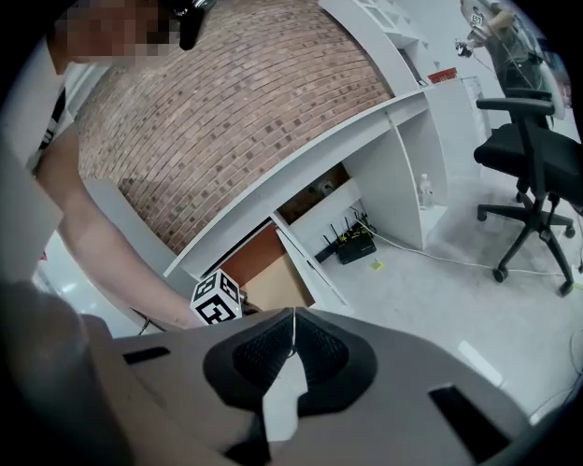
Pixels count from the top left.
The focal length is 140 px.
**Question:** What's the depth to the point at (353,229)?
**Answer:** Approx. 103.6 centimetres.

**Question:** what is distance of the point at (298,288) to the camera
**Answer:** Approx. 37.8 centimetres.

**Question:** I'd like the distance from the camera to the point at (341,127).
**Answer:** Approx. 27.6 centimetres.

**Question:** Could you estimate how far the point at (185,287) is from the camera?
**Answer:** Approx. 69.3 centimetres.

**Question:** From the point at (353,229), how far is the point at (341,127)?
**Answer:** Approx. 86.9 centimetres.

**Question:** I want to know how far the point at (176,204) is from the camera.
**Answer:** Approx. 75.4 centimetres.

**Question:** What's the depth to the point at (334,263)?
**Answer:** Approx. 99.3 centimetres.

